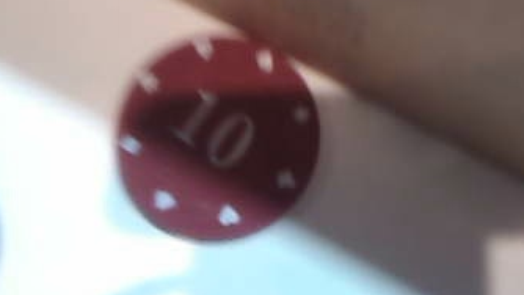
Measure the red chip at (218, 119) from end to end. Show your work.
Actual size: about 3.8 cm
Endpoints: (218, 36), (218, 240)
Size in the image = 240 - 36 = 204 px
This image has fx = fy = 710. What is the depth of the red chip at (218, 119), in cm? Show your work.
Depth = focal length * actual size / size in the image = 710 * 3.8 / 204 = 13.2 cm
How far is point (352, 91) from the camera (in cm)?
13.4
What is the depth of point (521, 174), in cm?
12.6
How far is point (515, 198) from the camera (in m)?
0.13
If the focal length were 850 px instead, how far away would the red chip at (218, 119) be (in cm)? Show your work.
Depth = focal length * actual size / size in the image = 850 * 3.8 / 204 = 15.8 cm
